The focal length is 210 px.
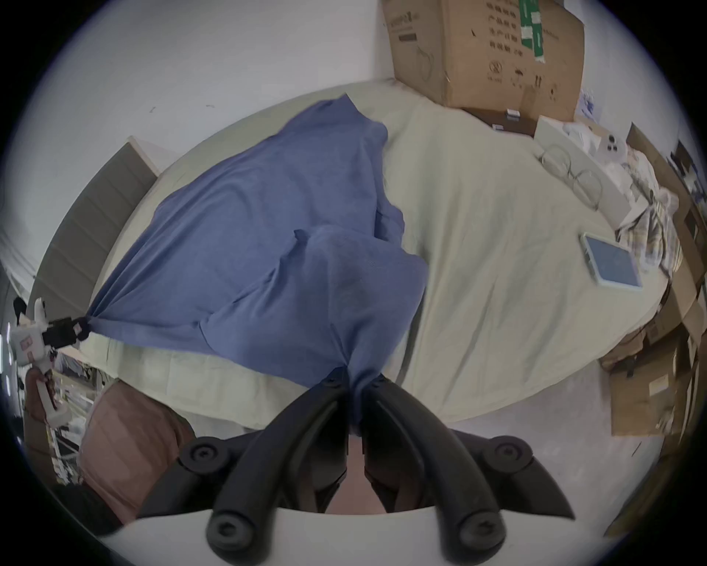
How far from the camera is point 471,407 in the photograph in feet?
0.430

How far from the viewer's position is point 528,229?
0.177 metres

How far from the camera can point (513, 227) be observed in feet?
0.595

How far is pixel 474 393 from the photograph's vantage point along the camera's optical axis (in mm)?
132

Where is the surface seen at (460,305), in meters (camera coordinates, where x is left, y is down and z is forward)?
(-0.090, 0.018, 0.159)

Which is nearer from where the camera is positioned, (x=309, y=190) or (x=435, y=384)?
(x=435, y=384)

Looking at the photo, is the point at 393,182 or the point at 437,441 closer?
the point at 437,441

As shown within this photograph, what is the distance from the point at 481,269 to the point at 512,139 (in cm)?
35.4

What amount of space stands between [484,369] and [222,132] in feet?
4.073

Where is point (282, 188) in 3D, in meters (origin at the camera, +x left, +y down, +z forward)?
(0.090, -0.120, 0.237)

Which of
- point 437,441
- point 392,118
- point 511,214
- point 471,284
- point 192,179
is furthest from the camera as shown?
point 192,179

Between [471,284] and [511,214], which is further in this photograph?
[511,214]

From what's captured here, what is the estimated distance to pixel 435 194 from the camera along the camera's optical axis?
0.723 ft

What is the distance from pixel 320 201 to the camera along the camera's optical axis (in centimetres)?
21.3

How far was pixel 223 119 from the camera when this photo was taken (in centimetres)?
72.8

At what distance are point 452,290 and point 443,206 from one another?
0.334ft

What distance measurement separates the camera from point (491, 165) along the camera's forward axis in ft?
0.768

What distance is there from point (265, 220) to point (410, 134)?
0.951ft

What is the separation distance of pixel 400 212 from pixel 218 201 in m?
0.270

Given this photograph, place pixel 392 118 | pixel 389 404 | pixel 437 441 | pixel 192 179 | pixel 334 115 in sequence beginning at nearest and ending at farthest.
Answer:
1. pixel 437 441
2. pixel 389 404
3. pixel 334 115
4. pixel 392 118
5. pixel 192 179

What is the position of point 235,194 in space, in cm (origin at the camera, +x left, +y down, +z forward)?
(17.4, -13.2, 26.0)

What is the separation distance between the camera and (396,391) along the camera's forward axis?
0.259 feet

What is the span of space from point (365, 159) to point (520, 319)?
252mm
